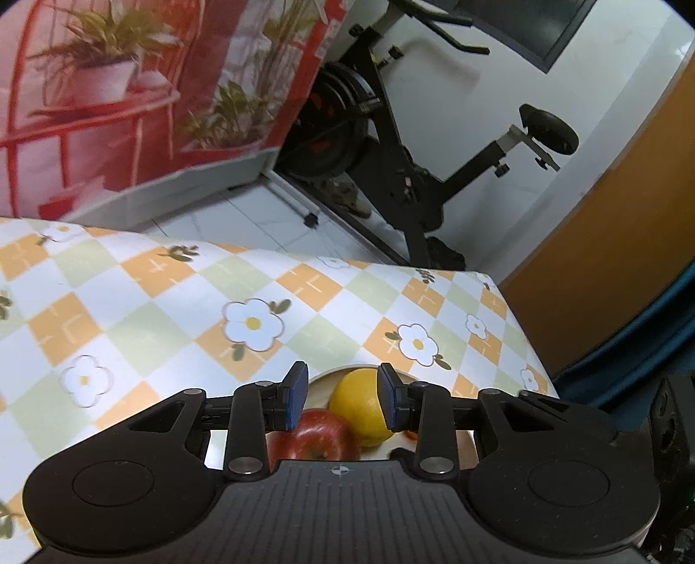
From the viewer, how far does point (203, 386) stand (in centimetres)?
22.2

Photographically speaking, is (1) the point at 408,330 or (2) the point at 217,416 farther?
(1) the point at 408,330

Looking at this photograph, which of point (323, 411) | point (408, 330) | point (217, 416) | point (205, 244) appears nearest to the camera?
point (217, 416)

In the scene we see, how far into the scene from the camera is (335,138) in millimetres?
1078

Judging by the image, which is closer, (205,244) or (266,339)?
(266,339)

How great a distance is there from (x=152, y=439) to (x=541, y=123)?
3.194 feet

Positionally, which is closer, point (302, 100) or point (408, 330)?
point (408, 330)

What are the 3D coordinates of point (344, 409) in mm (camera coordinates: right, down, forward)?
(3, 79, 212)

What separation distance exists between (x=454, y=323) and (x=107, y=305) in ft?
1.26

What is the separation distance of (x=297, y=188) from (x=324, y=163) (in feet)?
0.50

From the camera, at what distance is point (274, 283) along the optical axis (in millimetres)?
318

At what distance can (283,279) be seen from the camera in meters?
0.33

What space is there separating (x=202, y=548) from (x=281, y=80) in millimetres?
1046

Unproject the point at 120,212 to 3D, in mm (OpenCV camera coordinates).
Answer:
(-576, -213, 687)

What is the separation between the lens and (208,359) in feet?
0.78

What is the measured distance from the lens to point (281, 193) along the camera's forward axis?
1.26 metres

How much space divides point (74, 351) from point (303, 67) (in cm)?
99.6

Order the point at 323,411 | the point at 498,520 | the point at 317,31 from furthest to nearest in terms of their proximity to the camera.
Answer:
1. the point at 317,31
2. the point at 323,411
3. the point at 498,520

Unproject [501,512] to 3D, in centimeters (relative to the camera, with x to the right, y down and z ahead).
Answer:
(2.9, 3.9, 4.3)

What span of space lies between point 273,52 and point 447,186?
2.225ft

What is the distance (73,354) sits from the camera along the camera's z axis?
182 millimetres

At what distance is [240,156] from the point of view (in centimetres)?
95.4

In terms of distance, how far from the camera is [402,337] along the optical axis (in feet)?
1.13
